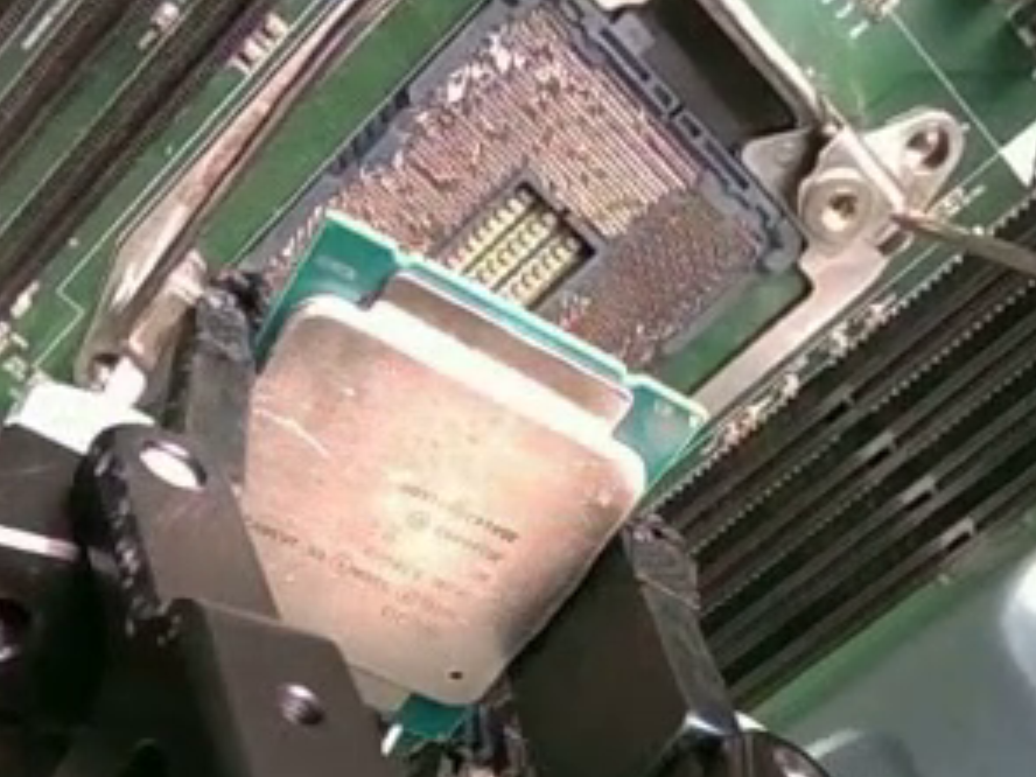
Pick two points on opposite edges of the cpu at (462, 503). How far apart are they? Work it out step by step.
Real span ≈ 4.1 cm
Opposite edges: (254, 384), (581, 572)
Apparent span = √((581 - 254)² + (572 - 384)²) = 377 px
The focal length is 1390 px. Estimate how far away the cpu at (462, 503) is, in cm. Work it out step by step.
Depth = focal length · real span / apparent span = 1390 · 4.1 / 377 = 15.1 cm
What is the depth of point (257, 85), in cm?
16.8
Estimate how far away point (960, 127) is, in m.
0.172
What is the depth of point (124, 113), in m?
0.167
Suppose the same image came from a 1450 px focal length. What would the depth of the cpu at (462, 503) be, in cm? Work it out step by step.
Depth = focal length · real span / apparent span = 1450 · 4.1 / 377 = 15.8 cm
